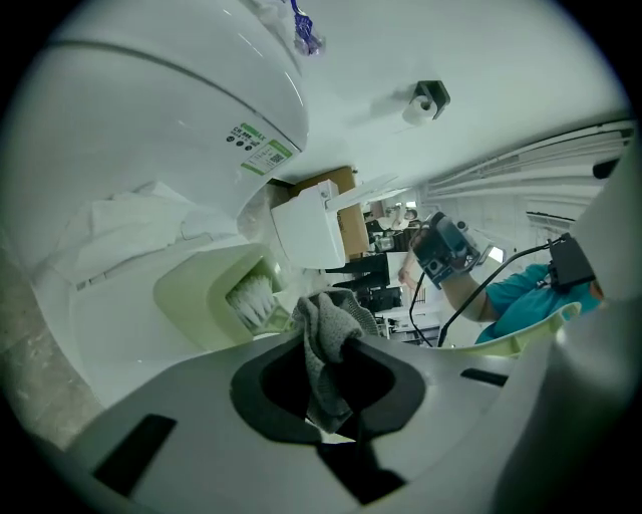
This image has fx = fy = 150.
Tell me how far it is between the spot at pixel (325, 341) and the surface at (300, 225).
about 105.6 cm
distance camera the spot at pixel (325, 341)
about 8.1 cm
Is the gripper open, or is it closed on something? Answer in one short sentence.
The gripper is closed on a piece of fabric.
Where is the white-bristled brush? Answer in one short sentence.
The brush is inside the pale green container.
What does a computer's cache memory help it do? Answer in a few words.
Access frequently used data faster
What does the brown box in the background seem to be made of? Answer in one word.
Cardboard
